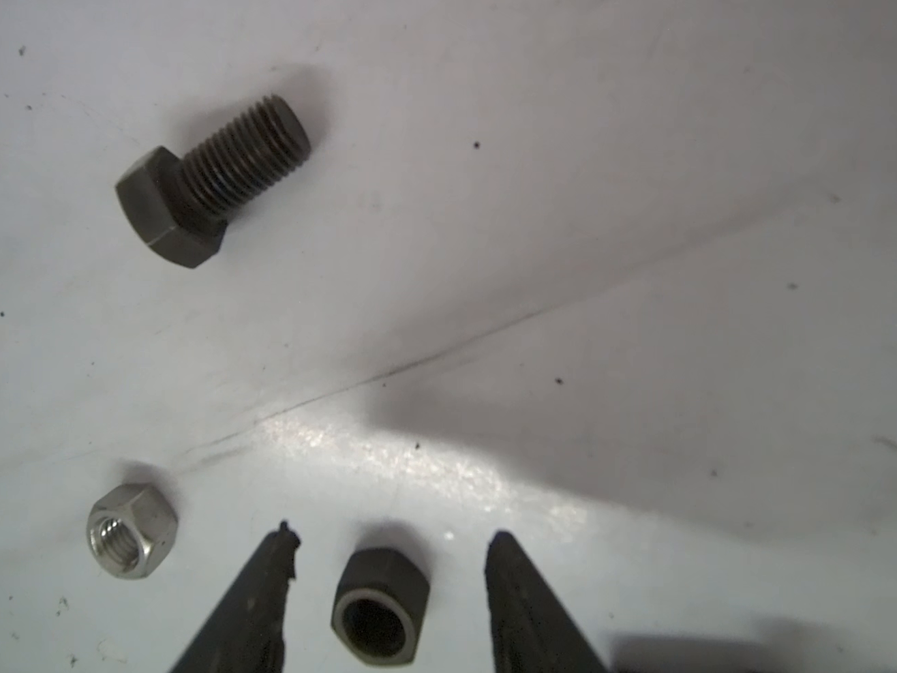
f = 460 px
Q: which is further from the gripper's fingertips, the black nut at 381,599 or the dark screw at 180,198? give the object's name.
A: The dark screw.
Q: If I jog the gripper right, will it be heading toward the silver nut at 131,519? Yes or no?
A: No.
Q: On the screen, to get to the silver nut at 131,519, which vertical direction does the dark screw need to take?
A: Down.
